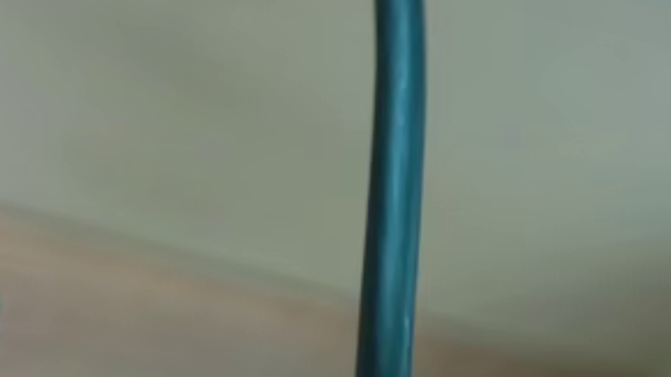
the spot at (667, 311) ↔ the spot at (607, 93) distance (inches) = 15
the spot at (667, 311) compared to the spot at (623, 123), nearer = spot at (623, 123)
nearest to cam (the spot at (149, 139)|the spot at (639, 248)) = spot at (149, 139)
